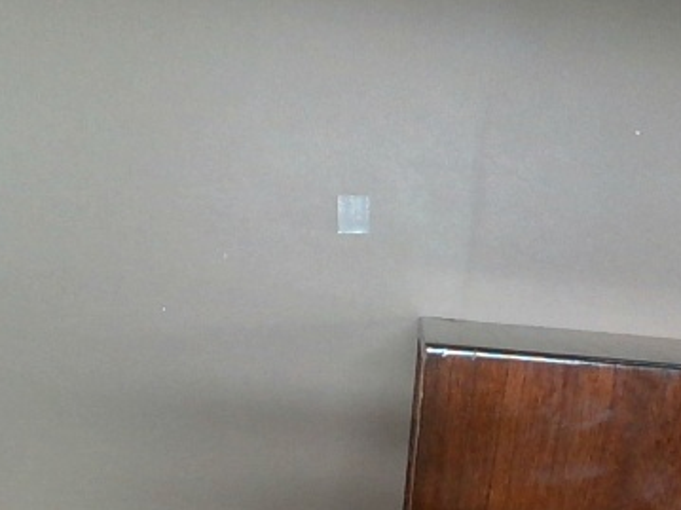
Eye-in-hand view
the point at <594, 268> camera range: 0.565 meters.
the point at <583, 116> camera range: 0.568 meters.
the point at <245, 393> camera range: 0.584 meters.
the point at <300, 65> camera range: 0.587 meters.
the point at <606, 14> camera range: 0.568 meters.
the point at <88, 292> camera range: 0.597 meters.
